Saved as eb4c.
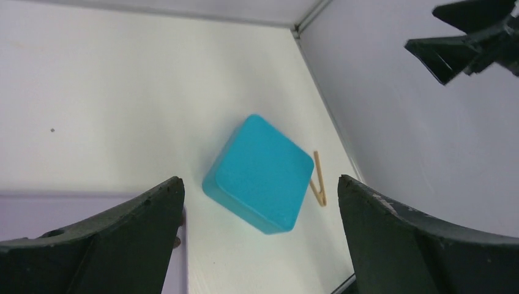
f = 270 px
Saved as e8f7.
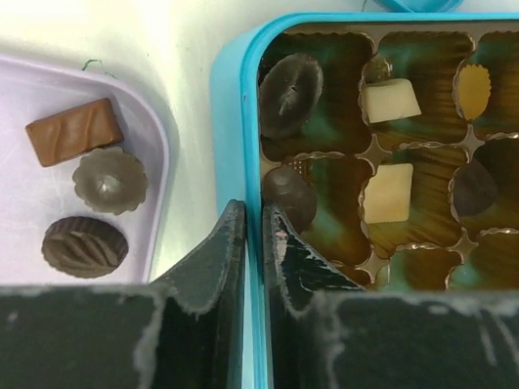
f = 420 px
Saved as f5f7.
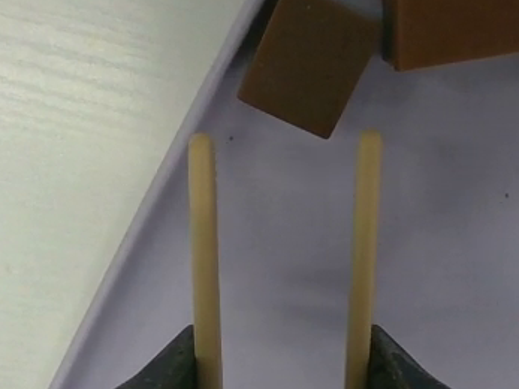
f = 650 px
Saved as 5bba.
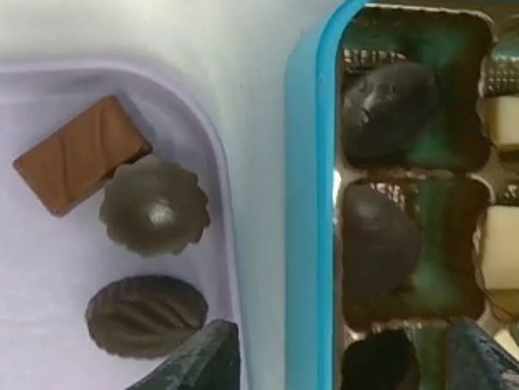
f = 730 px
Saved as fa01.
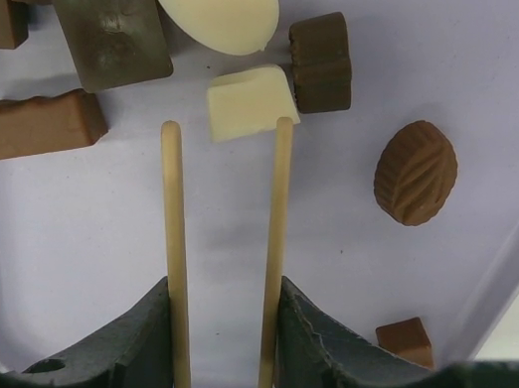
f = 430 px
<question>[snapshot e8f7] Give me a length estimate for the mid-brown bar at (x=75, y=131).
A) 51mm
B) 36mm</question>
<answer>B</answer>
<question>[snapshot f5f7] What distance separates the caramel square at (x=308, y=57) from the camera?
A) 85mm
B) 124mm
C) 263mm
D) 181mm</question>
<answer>B</answer>
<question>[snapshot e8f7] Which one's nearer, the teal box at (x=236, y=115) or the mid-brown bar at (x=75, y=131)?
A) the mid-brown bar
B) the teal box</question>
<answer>B</answer>
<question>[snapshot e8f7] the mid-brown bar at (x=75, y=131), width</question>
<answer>19mm</answer>
